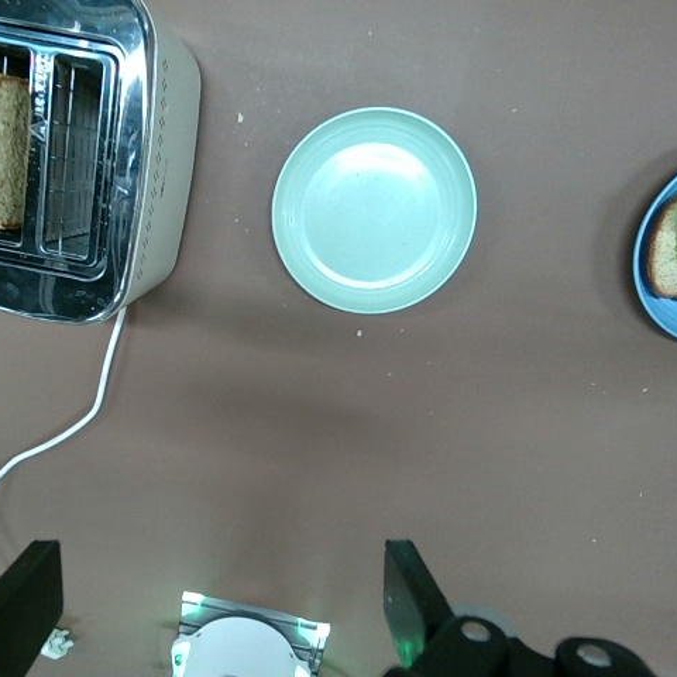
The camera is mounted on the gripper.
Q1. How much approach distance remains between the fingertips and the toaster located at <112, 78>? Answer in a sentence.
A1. The forward offset of the toaster located at <112, 78> from the gripper's fingertips along the gripper's axis is 0.227 m.

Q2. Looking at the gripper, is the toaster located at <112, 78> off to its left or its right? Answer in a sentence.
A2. For alignment with the toaster located at <112, 78>, the direction of travel is left.

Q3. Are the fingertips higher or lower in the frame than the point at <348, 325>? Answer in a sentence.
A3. In the frame, the fingertips appear lower than the point at <348, 325>.

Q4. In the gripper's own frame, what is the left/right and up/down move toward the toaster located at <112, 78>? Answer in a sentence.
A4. The sideways and vertical offset from the gripper's axis to the toaster located at <112, 78> is 0.091 m to the left and 0.225 m up.

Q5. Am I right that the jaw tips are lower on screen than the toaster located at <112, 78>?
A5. Yes.

